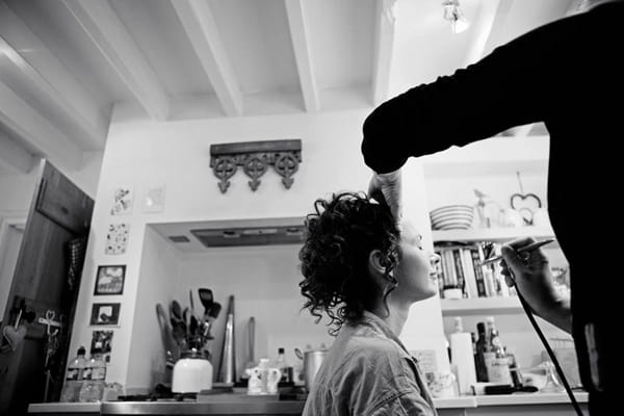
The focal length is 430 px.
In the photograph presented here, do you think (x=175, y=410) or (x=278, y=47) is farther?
(x=278, y=47)

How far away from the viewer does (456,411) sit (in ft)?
6.24

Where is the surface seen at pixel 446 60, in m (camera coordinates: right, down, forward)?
(0.86, -0.93, 2.71)

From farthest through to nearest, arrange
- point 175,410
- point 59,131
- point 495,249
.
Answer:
1. point 59,131
2. point 175,410
3. point 495,249

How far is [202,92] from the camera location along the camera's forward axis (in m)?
3.00

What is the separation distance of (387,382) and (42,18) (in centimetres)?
262

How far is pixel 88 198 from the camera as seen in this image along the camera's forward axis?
2.90m

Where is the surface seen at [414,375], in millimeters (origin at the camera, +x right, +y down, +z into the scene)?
(202, 330, 838)

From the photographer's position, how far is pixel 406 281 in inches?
48.1

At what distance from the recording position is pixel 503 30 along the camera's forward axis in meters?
2.35

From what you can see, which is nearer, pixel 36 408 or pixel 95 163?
pixel 36 408

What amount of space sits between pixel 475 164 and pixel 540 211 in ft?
1.66

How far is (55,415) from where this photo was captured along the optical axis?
80.3 inches

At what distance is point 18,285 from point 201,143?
1322mm

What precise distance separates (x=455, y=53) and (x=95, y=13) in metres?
2.04

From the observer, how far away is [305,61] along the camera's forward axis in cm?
242

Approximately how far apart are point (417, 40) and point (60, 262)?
2.53 metres

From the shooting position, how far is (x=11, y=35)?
7.72 feet

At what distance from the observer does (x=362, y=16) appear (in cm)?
237

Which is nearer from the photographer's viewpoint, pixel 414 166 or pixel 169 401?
pixel 169 401

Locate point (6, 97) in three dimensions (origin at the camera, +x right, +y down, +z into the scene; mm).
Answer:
(-1952, -708, 2723)

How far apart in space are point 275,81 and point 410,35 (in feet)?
3.05

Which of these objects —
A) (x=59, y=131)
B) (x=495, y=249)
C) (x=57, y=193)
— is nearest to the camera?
(x=495, y=249)
